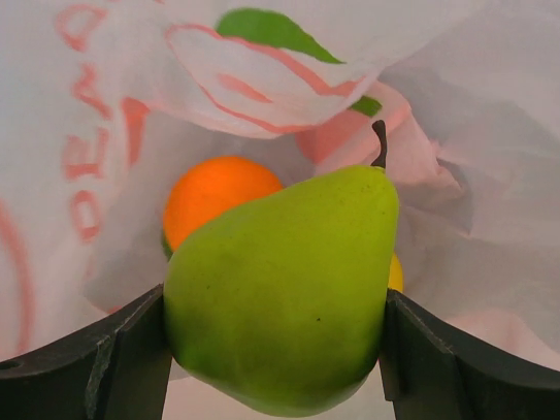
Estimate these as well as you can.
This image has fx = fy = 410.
To grasp the green pear @ column 282, row 289, the gripper must open about 3.0 in.
For the green pear @ column 282, row 289 versus the orange @ column 215, row 196, closer to the camera is the green pear.
The segment joining the orange @ column 215, row 196 and the green pear @ column 282, row 289 has a length of 5.7 in.
